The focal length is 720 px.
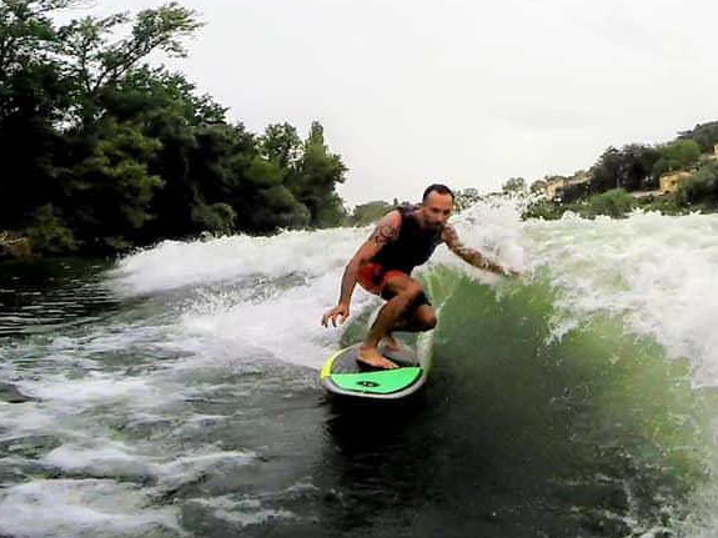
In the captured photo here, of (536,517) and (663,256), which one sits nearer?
(536,517)

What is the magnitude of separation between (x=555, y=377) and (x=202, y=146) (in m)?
44.4

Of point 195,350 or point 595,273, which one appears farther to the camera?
point 195,350

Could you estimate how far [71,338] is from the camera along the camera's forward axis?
903 cm

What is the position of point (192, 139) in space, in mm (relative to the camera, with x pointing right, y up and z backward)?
(-10018, 7916, -45143)

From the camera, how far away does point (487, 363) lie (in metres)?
6.07

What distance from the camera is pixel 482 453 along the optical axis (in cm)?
447

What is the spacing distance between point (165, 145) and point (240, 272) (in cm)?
3184

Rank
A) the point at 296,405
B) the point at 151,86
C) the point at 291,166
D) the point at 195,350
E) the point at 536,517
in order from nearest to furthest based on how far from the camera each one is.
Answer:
the point at 536,517 < the point at 296,405 < the point at 195,350 < the point at 151,86 < the point at 291,166

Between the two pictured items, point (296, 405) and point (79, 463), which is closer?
point (79, 463)

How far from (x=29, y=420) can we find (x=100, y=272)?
16.0 metres

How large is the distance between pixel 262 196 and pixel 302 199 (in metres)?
9.91

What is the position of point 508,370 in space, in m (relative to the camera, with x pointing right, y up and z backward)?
(1.22, -0.82, -5.83)

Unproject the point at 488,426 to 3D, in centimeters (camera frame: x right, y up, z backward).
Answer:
(89, -107, -490)

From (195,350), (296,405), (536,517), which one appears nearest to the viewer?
(536,517)

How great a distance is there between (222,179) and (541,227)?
39.2 m

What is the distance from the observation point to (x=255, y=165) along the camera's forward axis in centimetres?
5211

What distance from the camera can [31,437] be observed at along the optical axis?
17.0 feet

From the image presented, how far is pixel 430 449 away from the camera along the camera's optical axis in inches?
181

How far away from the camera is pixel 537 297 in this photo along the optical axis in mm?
6852

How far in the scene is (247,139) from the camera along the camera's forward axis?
182ft

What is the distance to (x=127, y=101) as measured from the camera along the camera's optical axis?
43.3 meters

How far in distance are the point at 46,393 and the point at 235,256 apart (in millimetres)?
10398
